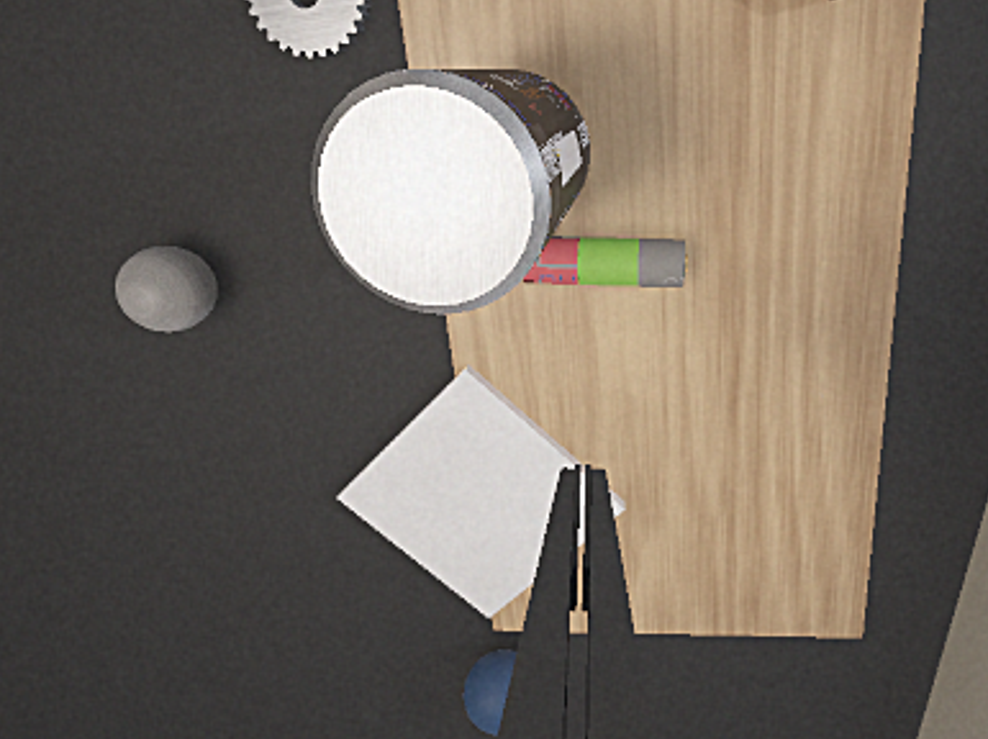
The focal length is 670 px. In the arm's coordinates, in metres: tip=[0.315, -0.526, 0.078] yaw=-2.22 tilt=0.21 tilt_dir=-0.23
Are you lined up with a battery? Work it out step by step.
Battery: at (612, 263)
Spot straight below the gripper: (619, 282)
Gap right in the image ≈ -0.003 m
Gap up in the image ≈ 0.009 m
Image right, in the arm's axes = (cos(yaw), sin(yaw)) = (cos(-2.22), sin(-2.22)) = (-0.605, -0.797)
Image up, in the arm's axes = (-sin(yaw), cos(yaw)) = (0.797, -0.605)
Move = gap right * image right + gap up * image up = -0.003 * (-0.605, -0.797) + 0.009 * (0.797, -0.605) = (0.009, -0.003) m
New position = tip + move = (0.315, -0.526) + (0.009, -0.003) = (0.324, -0.529) m
Distance to move = sqrt(0.009^2 + (-0.003)^2) = 0.009 m
Lined up (within 0.02 m)? 0.009 < 0.02, so yes
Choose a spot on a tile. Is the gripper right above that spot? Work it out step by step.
Tile: at (468, 491)
Spot straight below the gripper: (619, 282)
Gap right in the image ≈ -0.075 m
Gap up in the image ≈ -0.122 m
Image right, in the arm's axes = (cos(yaw), sin(yaw)) = (cos(-2.22), sin(-2.22)) = (-0.605, -0.797)
Image up, in the arm's axes = (-sin(yaw), cos(yaw)) = (0.797, -0.605)
Move = gap right * image right + gap up * image up = -0.075 * (-0.605, -0.797) + (-0.122) * (0.797, -0.605) = (-0.052, 0.134) m
New position = tip + move = (0.315, -0.526) + (-0.052, 0.134) = (0.263, -0.392) m
Distance to move = sqrt((-0.052)^2 + 0.134^2) = 0.144 m
Lined up (within 0.02 m)? 0.144 >= 0.02, so no
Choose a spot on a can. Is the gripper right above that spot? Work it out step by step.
Can: at (447, 183)
Spot straight below the gripper: (619, 282)
Gap right in the image ≈ -0.042 m
Gap up in the image ≈ 0.056 m
Image right, in the arm's axes = (cos(yaw), sin(yaw)) = (cos(-2.22), sin(-2.22)) = (-0.605, -0.797)
Image up, in the arm's axes = (-sin(yaw), cos(yaw)) = (0.797, -0.605)
Move = gap right * image right + gap up * image up = -0.042 * (-0.605, -0.797) + 0.056 * (0.797, -0.605) = (0.070, 0.000) m
New position = tip + move = (0.315, -0.526) + (0.070, 0.000) = (0.385, -0.526) m
Distance to move = sqrt(0.070^2 + 0.000^2) = 0.070 m
Lined up (within 0.02 m)? 0.070 >= 0.02, so no
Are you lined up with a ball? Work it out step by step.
Ball: at (165, 288)
Spot straight below the gripper: (619, 282)
Gap right in the image ≈ -0.198 m
Gap up in the image ≈ -0.010 m
Image right, in the arm's axes = (cos(yaw), sin(yaw)) = (cos(-2.22), sin(-2.22)) = (-0.605, -0.797)
Image up, in the arm's axes = (-sin(yaw), cos(yaw)) = (0.797, -0.605)
Move = gap right * image right + gap up * image up = -0.198 * (-0.605, -0.797) + (-0.010) * (0.797, -0.605) = (0.112, 0.164) m
New position = tip + move = (0.315, -0.526) + (0.112, 0.164) = (0.427, -0.362) m
Distance to move = sqrt(0.112^2 + 0.164^2) = 0.199 m
Lined up (within 0.02 m)? 0.199 >= 0.02, so no
